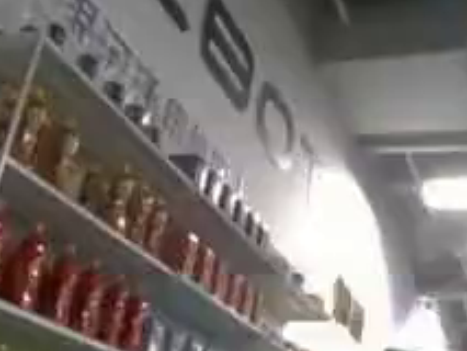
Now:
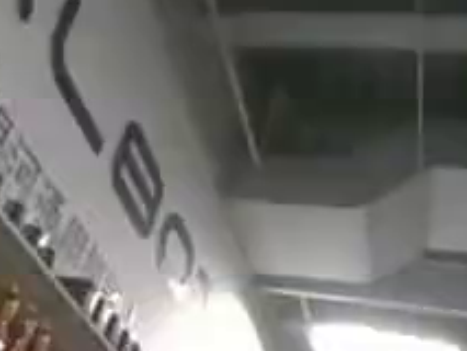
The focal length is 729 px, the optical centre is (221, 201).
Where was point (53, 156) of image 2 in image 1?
[139, 43]
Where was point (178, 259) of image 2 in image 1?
[278, 129]
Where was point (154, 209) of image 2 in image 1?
[248, 81]
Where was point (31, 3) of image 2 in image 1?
out of view
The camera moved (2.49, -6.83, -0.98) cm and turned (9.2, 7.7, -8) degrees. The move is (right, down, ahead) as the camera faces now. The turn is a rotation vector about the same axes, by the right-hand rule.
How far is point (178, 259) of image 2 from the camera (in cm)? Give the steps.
Match in image 1: (278, 129)
Lens distortion: small
Corrected for the turn = (278, 129) rotated by (-9.2, -7.7, 8) degrees = (181, 248)
Parallax in y = 248 − 259 = -11 px
Pixels from centre = 248 − 201 = 47 px
Depth = (focal length × move down − pixels from centre × move ahead) ÷ parallax = (729 × (-6.83) − 47 × (-0.98)) ÷ (-11) = (-4979.07 − (-46.06)) ÷ (-11) = -4933.01 ÷ (-11) = 448.5 cm
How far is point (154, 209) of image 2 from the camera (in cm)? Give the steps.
Match in image 1: (248, 81)
Lens distortion: small
Corrected for the turn = (248, 81) rotated by (-9.2, -7.7, 8) degrees = (158, 197)
Parallax in y = 197 − 209 = -12 px
Pixels from centre = 197 − 201 = -4 px
Depth = (focal length × move down − pixels from centre × move ahead) ÷ parallax = (729 × (-6.83) − (-4) × (-0.98)) ÷ (-12) = (-4979.07 − 3.92) ÷ (-12) = -4982.99 ÷ (-12) = 415.2 cm
